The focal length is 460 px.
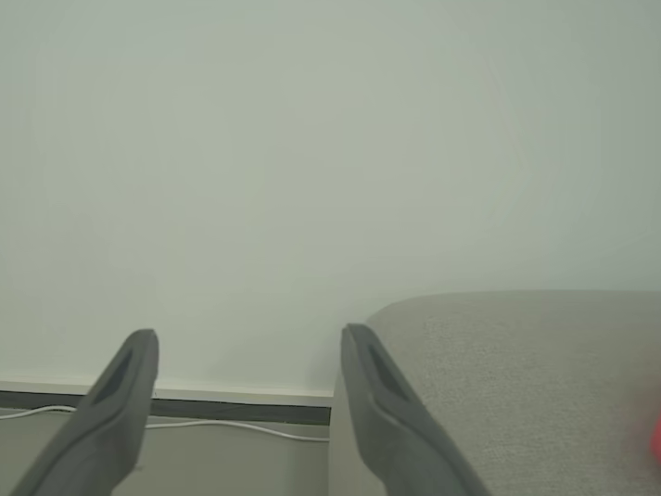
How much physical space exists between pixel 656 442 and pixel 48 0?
660 mm

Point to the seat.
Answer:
(532, 412)

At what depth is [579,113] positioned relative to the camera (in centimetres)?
56.9

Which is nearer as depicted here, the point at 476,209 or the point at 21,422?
the point at 476,209

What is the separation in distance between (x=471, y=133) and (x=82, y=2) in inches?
18.21

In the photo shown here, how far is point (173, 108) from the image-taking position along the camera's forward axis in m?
0.55

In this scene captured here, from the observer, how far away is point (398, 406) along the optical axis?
8.5cm

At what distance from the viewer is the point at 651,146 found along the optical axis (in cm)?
58.8

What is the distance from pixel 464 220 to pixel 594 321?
0.733 ft

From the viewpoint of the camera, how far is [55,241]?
613 mm

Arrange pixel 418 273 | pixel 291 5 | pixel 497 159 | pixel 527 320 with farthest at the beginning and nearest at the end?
pixel 418 273
pixel 497 159
pixel 291 5
pixel 527 320

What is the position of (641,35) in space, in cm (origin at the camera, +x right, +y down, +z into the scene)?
(30.9, -21.2, 53.5)

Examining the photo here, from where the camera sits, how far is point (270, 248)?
2.077ft

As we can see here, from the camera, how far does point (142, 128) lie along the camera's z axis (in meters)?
0.55

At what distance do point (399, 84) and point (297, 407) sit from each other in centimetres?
51.3

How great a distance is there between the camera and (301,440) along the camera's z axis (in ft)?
2.42

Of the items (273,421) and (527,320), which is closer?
(527,320)

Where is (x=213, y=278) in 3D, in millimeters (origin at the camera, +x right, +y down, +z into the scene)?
(-171, 43, 650)
